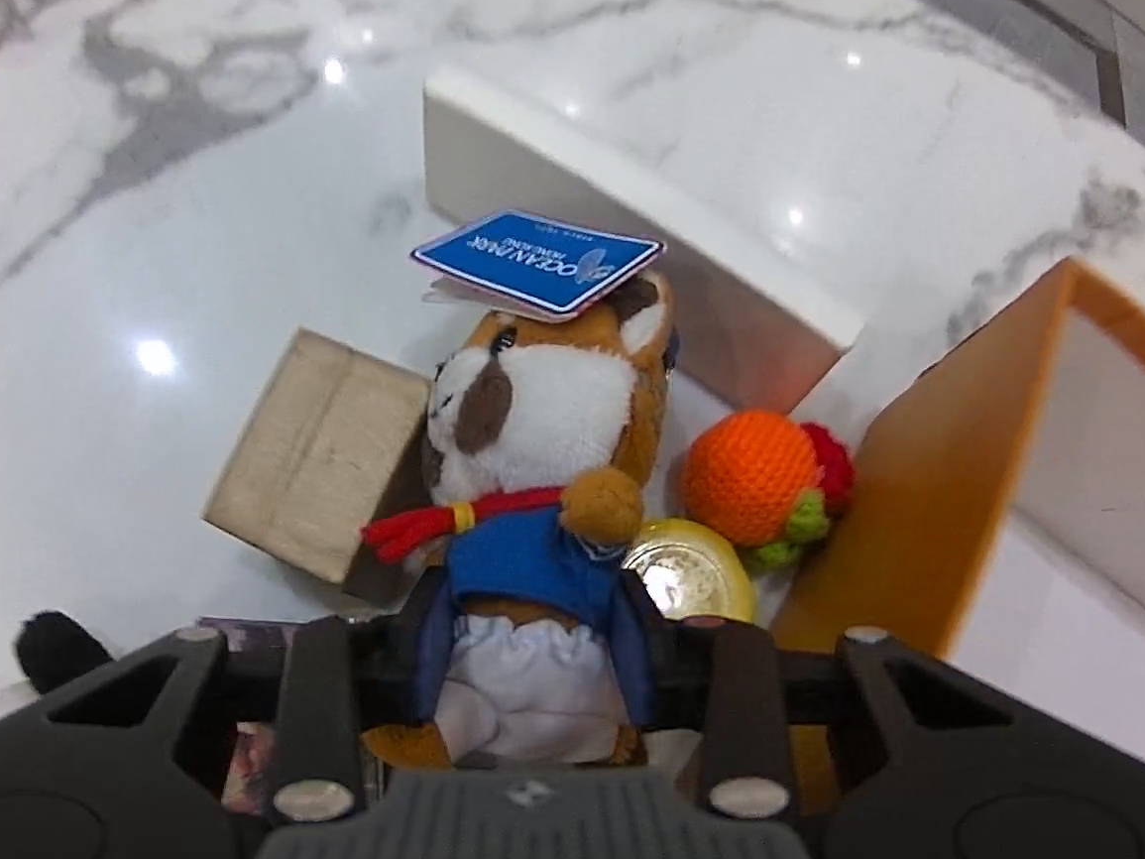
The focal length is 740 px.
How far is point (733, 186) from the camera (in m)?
0.278
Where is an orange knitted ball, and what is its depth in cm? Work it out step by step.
Pixel: (746, 473)
Endpoints: (711, 527), (787, 418)
Apparent size = sqrt((787 - 711)^2 + (527 - 418)^2) = 133 px
Real size: about 3.9 cm
Distance from the camera = focal length * real size / apparent size = 740 * 3.9 / 133 = 21.7 cm
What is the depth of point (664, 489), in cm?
23.4
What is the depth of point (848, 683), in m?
0.081
